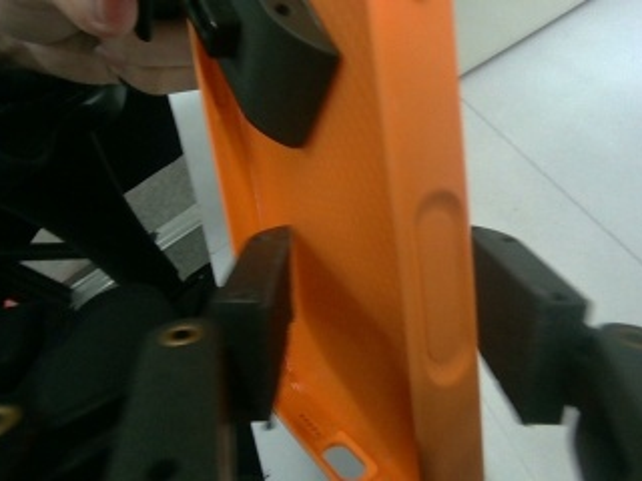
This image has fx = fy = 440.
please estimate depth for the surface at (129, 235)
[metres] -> Approx. 0.445 m
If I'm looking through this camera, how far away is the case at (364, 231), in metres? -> Approx. 0.081 m
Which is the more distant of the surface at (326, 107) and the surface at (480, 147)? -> The surface at (480, 147)
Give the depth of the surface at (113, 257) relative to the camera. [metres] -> Approx. 0.450 m
